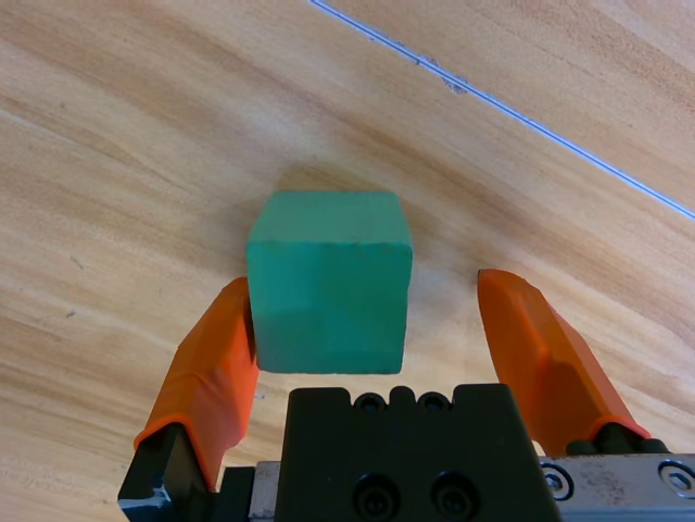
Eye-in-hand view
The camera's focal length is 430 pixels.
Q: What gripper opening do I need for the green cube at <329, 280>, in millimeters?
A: That'd be about 40 mm.
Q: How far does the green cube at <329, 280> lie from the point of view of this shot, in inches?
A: Looks like 4 in.
